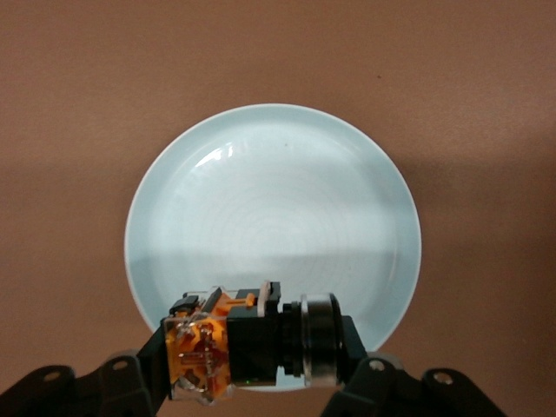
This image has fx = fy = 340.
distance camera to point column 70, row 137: 8.7 inches
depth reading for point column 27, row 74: 8.5 inches
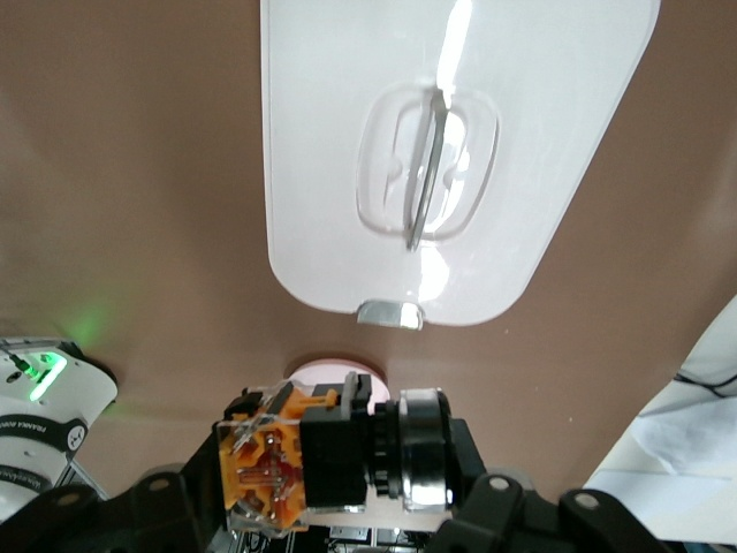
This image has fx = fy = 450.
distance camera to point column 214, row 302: 25.6 inches
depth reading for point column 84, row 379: 29.2 inches
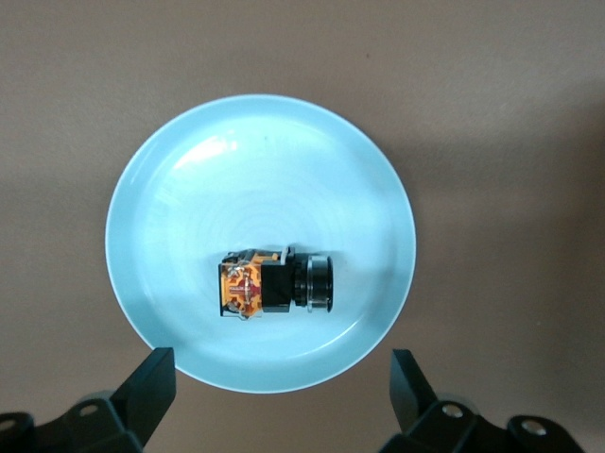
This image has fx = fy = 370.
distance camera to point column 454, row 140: 9.0 inches
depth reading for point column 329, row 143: 8.7 inches
